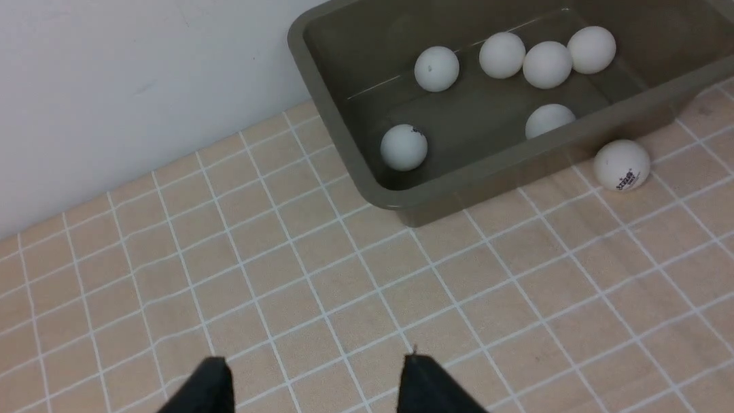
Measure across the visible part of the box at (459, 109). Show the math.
Actual size ≈ 28.3 cm
Endpoints: (317, 109), (679, 109)
Apparent size = 679 - 317 = 362 px
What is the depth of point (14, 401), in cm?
51.7
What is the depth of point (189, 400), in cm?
9.6
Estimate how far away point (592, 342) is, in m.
0.441
